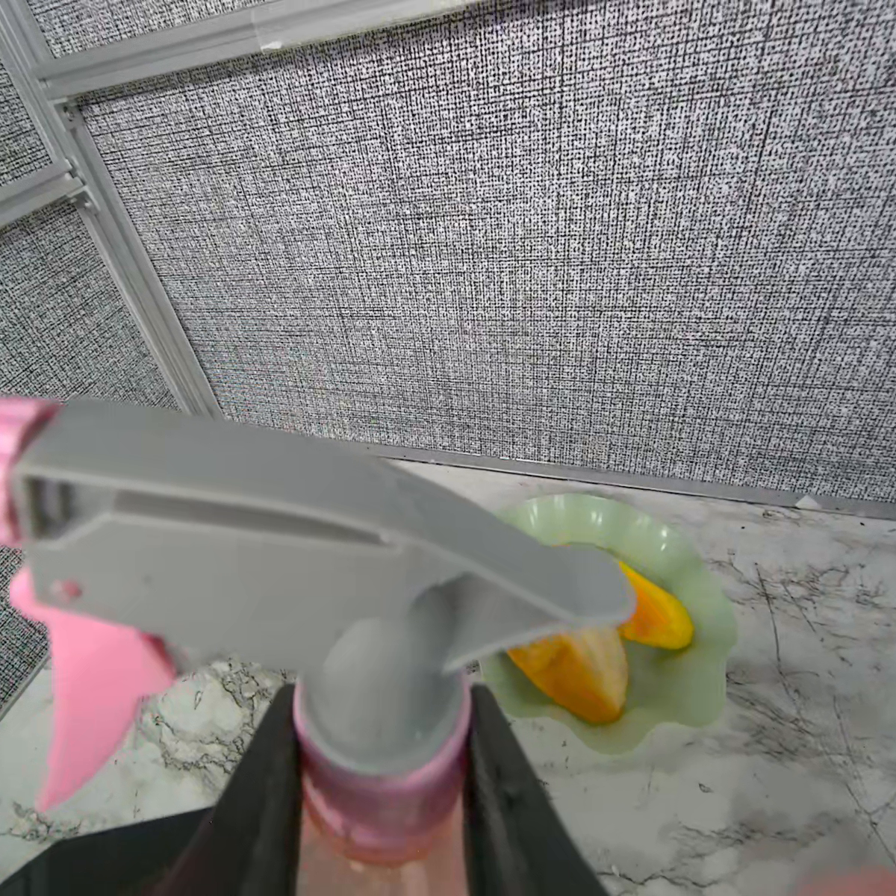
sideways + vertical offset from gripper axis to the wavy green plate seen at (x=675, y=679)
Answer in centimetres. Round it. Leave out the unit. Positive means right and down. 23, 26
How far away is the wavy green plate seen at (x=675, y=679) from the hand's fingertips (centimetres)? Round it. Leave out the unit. 41
